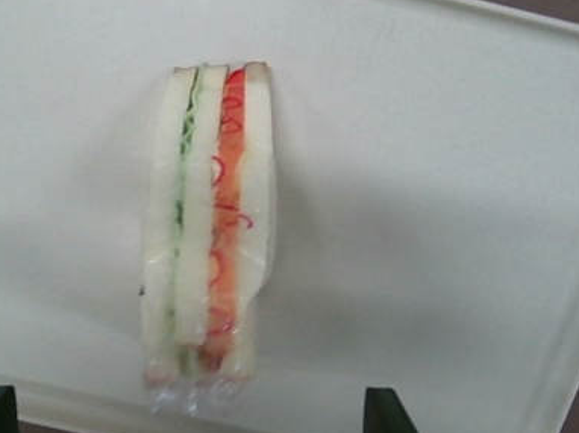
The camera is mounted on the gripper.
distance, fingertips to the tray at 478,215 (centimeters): 19
